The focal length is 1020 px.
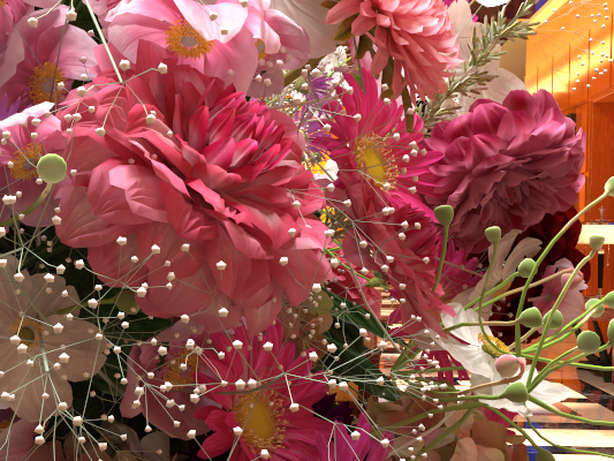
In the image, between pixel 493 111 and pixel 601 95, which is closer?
pixel 493 111

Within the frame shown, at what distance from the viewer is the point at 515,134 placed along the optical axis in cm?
52

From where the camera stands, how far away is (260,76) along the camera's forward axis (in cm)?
40

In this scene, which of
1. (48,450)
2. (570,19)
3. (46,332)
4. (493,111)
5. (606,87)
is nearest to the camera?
(46,332)

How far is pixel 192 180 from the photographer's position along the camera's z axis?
1.12 ft

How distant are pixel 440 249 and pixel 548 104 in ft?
0.35

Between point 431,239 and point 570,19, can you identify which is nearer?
point 431,239

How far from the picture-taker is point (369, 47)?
440 mm

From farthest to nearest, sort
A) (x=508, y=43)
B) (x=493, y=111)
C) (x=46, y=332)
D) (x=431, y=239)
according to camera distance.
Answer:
(x=508, y=43) → (x=493, y=111) → (x=431, y=239) → (x=46, y=332)

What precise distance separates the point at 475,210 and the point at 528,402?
6693mm

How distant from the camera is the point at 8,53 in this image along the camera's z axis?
398mm

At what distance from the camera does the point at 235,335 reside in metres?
0.43

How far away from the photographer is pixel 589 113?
11.3 metres

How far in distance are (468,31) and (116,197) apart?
0.98 feet

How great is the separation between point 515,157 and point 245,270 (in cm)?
23

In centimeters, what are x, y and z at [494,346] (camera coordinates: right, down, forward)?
(8, 5, 44)

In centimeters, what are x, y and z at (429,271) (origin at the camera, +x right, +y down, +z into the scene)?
(6, 2, 47)

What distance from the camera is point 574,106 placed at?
11889 mm

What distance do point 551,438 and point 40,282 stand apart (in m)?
5.62

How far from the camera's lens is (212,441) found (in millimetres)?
401

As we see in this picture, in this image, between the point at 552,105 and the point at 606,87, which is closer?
the point at 552,105

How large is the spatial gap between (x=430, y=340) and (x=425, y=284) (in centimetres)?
3

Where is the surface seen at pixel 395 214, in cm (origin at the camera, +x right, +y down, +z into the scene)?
(4, -1, 45)
